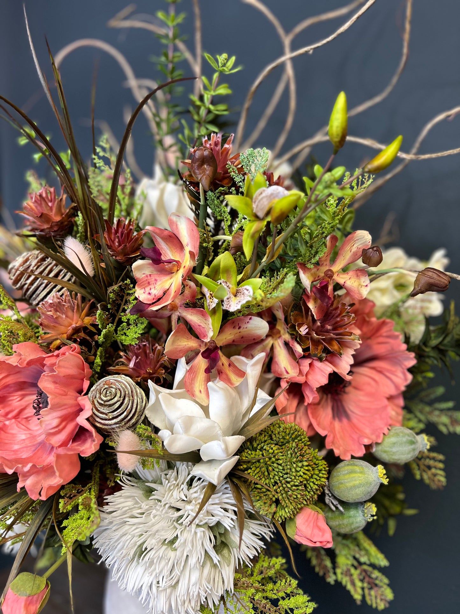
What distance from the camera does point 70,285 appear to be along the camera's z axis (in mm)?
447

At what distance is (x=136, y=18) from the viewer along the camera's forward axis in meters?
1.09

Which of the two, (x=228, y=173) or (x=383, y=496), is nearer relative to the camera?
(x=228, y=173)

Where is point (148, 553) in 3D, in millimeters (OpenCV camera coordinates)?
(-86, 259, 422)

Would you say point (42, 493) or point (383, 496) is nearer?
point (42, 493)

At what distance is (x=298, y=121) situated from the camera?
0.95 metres

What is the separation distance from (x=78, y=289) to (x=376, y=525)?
60 cm

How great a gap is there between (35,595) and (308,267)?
1.44 ft

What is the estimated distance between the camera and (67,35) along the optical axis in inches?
49.6

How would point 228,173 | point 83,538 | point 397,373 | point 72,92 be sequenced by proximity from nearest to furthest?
point 83,538 < point 228,173 < point 397,373 < point 72,92

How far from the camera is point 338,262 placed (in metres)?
0.45

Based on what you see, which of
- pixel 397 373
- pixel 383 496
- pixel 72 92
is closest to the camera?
pixel 397 373

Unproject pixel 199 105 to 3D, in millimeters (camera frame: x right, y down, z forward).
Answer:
(-42, -277, 555)

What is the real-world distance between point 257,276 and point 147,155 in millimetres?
918

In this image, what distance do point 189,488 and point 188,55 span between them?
70 centimetres

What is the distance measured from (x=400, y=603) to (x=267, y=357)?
1.75 ft

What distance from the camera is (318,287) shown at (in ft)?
1.38

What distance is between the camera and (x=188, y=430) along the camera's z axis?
41 cm

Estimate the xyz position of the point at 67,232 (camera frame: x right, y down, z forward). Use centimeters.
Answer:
(-21, -10, 52)

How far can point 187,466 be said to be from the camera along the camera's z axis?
448 millimetres

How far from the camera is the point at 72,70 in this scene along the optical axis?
125 centimetres

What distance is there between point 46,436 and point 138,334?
136 millimetres

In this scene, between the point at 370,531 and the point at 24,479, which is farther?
the point at 370,531
